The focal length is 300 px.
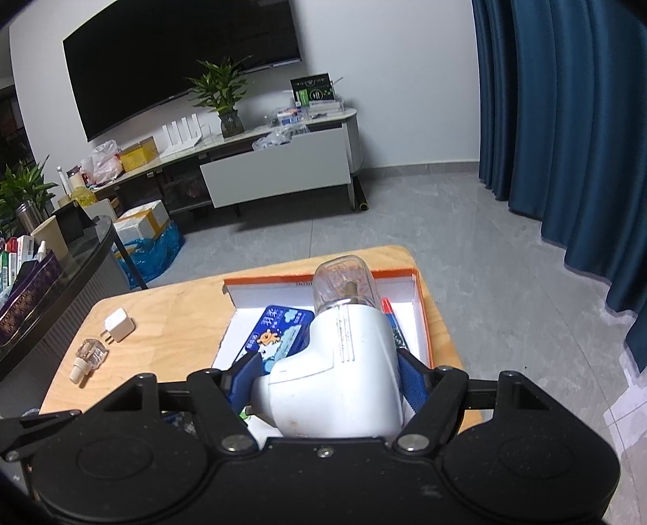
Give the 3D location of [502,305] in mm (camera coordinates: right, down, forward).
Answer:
(520, 62, 793)

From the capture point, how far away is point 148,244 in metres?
1.154

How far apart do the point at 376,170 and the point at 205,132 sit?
98.1 cm

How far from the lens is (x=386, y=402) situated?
97mm

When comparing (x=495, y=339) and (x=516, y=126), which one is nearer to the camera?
(x=495, y=339)

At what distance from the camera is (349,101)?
1.344 meters

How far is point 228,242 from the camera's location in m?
1.340

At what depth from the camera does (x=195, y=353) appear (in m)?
0.332

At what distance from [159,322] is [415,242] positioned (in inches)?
37.32

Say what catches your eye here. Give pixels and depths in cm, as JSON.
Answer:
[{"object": "white plug-in", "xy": [335, 363], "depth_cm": 10.2}, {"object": "box", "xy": [420, 323], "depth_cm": 27.3}]

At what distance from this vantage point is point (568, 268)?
0.838 m

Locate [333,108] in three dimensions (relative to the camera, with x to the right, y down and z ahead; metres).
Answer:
(0.023, -0.805, 1.213)

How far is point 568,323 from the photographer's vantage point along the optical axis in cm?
67.5

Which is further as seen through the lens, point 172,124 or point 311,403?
point 172,124

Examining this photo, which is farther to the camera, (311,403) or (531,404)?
(311,403)

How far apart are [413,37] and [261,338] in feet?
5.146

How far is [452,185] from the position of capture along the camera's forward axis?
1458 mm

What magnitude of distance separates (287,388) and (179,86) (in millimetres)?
1703
